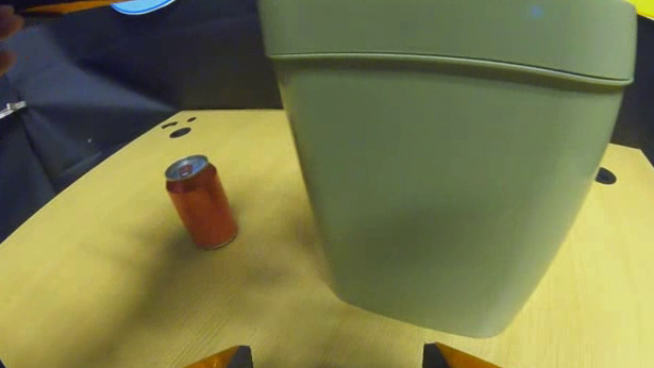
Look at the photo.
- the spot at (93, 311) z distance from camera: 31.9cm
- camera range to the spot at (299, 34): 15.4cm
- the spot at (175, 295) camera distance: 33.4cm
